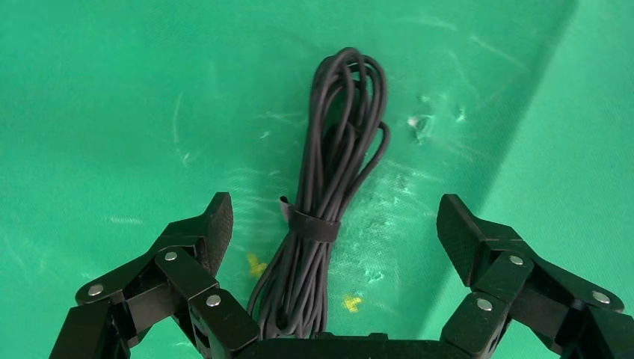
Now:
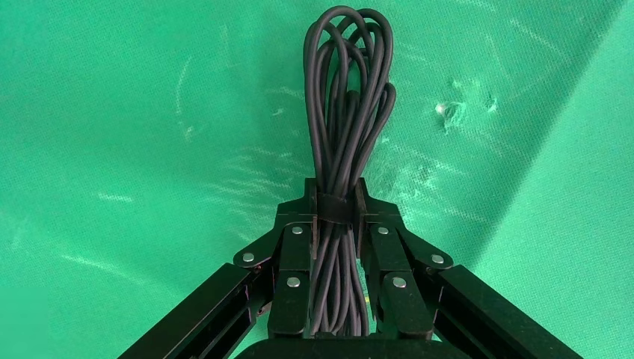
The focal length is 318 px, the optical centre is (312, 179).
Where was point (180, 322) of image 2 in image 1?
on the gripper
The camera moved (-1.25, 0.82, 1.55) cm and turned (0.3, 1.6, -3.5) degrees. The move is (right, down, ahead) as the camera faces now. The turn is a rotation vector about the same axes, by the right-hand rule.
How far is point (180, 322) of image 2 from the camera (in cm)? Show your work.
In image 1: it moves with the camera, so can't triangulate
Depth by eye ≈ 7.9 cm
